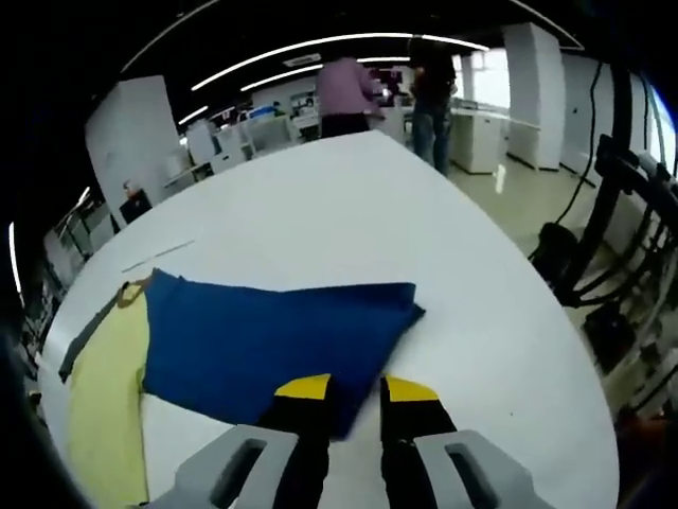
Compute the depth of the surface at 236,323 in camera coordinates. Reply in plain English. The distance from the camera to the surface at 236,323 is 17.0 centimetres.
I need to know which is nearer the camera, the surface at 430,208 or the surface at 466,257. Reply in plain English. Checking the surface at 430,208 against the surface at 466,257, the one with less depth is the surface at 466,257.
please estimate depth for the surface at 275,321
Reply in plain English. The range from the camera to the surface at 275,321 is 16.4 centimetres.
